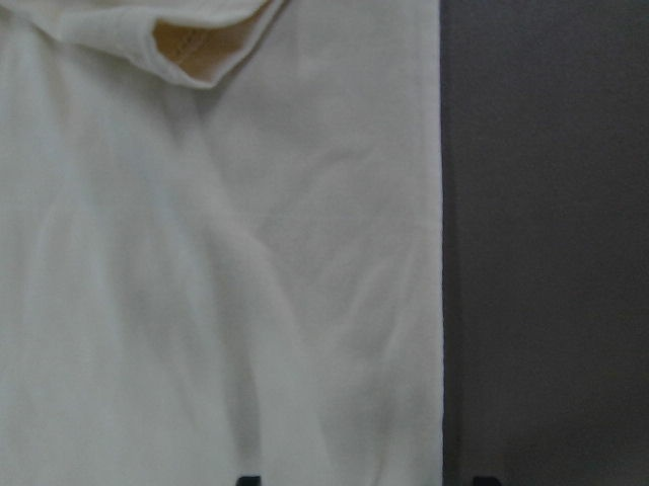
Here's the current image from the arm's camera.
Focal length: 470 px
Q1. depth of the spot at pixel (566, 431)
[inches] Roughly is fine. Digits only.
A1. 6

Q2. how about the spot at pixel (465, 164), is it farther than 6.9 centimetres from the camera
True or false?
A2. True

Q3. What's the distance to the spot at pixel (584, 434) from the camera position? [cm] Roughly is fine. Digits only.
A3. 14

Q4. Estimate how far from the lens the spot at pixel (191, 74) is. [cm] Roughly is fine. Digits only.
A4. 14

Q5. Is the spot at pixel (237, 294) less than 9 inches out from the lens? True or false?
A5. True

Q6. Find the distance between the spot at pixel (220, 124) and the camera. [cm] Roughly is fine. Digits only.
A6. 15

